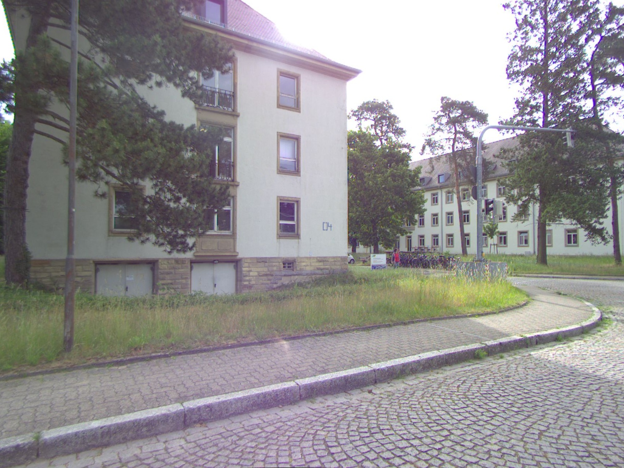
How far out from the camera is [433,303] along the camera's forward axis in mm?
8997

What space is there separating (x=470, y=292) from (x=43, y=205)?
1602 cm

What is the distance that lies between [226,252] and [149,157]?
38.2ft

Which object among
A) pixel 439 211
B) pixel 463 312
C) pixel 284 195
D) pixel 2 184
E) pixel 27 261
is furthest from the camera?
pixel 439 211

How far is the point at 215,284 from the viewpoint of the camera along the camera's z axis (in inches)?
765

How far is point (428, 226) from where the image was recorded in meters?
68.4

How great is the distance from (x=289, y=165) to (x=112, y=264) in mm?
12488

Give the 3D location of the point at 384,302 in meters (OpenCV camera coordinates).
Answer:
(1.51, 1.38, 8.17)

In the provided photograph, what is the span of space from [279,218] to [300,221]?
131 cm

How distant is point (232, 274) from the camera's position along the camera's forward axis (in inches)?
785

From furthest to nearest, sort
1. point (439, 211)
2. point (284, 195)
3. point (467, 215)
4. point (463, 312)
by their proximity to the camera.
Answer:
point (439, 211), point (467, 215), point (284, 195), point (463, 312)

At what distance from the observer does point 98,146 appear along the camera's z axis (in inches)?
291

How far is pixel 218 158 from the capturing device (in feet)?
62.8

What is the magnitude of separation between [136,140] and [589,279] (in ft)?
66.0

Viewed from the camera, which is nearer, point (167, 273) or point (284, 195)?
point (167, 273)

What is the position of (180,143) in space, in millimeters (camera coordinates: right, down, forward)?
(-3792, -2505, 10894)

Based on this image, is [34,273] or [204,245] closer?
[34,273]

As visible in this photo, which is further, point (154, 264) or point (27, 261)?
point (154, 264)

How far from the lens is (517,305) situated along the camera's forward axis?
10.2m

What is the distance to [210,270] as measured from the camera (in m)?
19.3

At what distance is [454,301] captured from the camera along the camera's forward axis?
31.3 ft

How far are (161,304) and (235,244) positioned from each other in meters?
11.4

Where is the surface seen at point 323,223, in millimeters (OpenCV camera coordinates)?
(665, -578, 22867)
